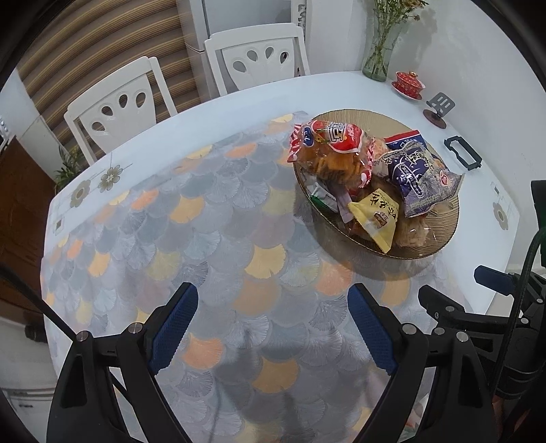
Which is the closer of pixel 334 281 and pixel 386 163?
pixel 386 163

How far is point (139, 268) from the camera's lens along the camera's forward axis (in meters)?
0.266

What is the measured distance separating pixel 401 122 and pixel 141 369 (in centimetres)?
63.8

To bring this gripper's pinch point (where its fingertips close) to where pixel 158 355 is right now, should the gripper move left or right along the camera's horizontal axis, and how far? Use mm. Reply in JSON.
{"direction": "left", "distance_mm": 43}

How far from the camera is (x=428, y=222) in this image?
0.222 m

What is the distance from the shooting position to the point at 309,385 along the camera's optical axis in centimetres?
19.5

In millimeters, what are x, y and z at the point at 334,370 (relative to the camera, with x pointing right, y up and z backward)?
(77, -173, -202)

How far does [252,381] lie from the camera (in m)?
0.201

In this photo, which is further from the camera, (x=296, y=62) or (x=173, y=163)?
(x=296, y=62)

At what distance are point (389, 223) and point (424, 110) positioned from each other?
1.959ft

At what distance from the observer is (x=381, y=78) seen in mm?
535

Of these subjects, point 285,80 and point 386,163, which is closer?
point 386,163

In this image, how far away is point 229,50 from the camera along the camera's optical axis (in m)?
0.475

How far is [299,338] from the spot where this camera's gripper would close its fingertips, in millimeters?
140

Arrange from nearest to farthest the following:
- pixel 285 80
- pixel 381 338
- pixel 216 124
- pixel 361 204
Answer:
pixel 381 338 < pixel 361 204 < pixel 216 124 < pixel 285 80

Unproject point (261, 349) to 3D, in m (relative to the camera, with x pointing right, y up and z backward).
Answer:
(-0.012, -0.146, -0.220)

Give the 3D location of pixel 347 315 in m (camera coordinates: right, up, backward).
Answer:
(0.095, -0.110, -0.234)

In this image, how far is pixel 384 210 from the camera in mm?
200

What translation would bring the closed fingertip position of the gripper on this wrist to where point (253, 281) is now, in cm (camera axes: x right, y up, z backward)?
(-2.2, -3.4, -12.8)

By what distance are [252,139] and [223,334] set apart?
0.339 m

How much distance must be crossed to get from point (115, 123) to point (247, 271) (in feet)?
2.177

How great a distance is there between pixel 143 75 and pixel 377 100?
2.371 ft

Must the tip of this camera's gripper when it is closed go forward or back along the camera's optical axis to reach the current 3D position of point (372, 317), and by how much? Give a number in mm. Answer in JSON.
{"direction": "back", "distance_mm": 50}

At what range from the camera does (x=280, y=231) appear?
286 millimetres

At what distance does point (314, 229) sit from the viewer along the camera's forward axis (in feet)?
0.939

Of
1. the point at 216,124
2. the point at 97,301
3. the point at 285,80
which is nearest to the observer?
the point at 97,301

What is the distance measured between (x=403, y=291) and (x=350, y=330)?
95mm
